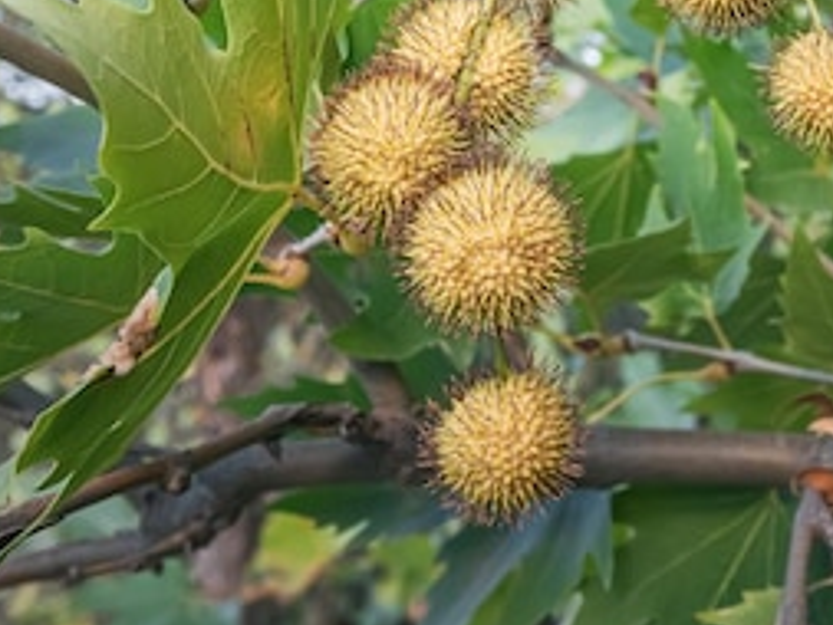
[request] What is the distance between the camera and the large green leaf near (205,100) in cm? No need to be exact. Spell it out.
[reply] Thirty-seven centimetres
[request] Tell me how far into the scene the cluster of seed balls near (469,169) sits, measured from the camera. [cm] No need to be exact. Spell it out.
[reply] Forty-one centimetres
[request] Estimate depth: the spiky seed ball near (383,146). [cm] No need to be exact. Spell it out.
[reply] Forty centimetres
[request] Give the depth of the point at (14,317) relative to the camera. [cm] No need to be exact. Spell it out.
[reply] Thirty-nine centimetres
